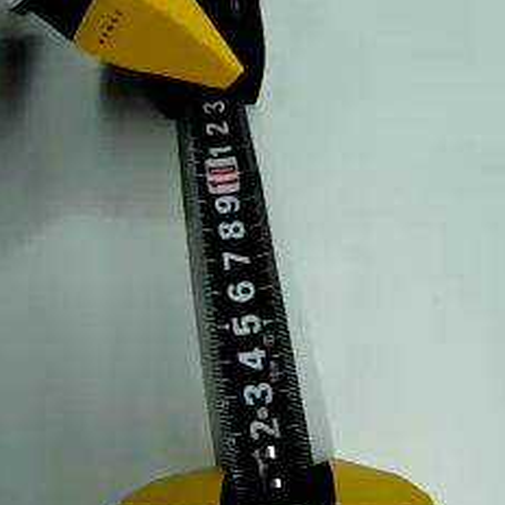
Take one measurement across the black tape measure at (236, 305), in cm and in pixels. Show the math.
Actual span ~ 2.3 cm
Opposite edges: (197, 313), (281, 298)
Span in the image = sqrt((281 - 197)**2 + (313 - 298)**2) = 85 px
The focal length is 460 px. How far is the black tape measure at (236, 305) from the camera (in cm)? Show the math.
Depth = focal length * actual span / span in the image = 460 * 2.3 / 85 = 12.4 cm
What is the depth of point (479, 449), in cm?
12.7
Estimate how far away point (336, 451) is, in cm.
12.8
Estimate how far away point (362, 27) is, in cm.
19.1
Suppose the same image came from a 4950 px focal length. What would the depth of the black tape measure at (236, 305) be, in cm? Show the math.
Depth = focal length * actual span / span in the image = 4950 * 2.3 / 85 = 133.9 cm
